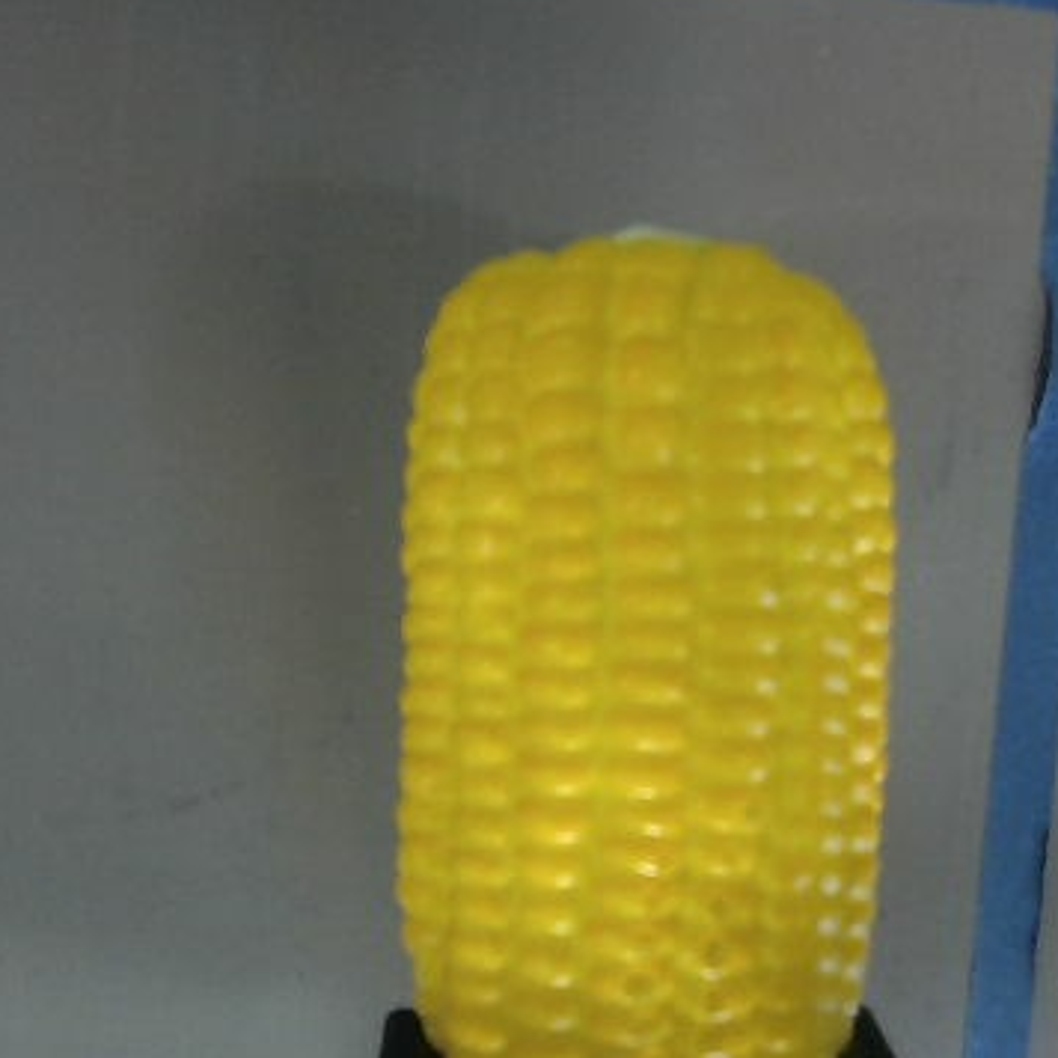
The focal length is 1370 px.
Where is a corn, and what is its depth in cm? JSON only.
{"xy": [649, 509], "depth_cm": 12.5}
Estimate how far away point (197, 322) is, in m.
0.182
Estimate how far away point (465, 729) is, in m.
0.130
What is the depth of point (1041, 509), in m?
0.196
